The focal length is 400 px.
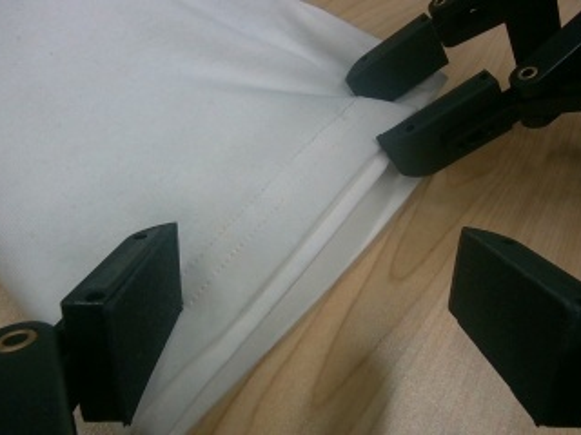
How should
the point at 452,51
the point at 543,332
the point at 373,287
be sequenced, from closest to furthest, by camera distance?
the point at 543,332 < the point at 373,287 < the point at 452,51

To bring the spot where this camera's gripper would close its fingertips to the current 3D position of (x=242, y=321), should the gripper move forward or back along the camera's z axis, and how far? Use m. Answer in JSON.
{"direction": "back", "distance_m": 0.023}

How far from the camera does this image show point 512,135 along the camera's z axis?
0.202m

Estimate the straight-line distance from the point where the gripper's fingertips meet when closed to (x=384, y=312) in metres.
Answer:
0.035

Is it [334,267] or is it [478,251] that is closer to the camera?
[478,251]

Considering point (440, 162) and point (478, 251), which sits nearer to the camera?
point (478, 251)

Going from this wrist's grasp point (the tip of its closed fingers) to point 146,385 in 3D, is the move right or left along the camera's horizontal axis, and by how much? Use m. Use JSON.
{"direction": "left", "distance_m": 0.034}

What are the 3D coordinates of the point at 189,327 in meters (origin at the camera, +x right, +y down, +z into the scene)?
(-0.022, 0.024, 0.087)

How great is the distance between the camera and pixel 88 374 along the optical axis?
0.212 feet

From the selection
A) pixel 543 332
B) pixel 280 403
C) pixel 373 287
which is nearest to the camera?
pixel 543 332

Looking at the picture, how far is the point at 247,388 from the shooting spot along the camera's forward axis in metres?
0.100

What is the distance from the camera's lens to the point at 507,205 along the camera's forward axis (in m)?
0.168

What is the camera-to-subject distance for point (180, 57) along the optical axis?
5.69 inches

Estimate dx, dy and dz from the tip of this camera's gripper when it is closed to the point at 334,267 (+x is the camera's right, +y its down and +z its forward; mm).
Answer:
(8, 8, 8)

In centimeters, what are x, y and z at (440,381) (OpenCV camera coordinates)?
(4.3, 4.8, 11.5)

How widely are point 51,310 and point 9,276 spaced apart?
16mm

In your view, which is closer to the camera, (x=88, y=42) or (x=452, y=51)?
(x=88, y=42)

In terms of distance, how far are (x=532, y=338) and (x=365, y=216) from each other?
0.068 metres

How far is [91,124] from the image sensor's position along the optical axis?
11.2 centimetres

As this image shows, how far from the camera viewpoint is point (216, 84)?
13.9cm

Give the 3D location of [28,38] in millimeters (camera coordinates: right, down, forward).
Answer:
(-88, -60, 129)

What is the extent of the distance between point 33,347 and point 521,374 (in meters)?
0.085

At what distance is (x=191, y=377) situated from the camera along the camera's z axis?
3.23 inches

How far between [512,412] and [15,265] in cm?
13.7

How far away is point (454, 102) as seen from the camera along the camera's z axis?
127 millimetres

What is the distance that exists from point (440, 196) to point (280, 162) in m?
0.080

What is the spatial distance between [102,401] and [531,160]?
0.202m
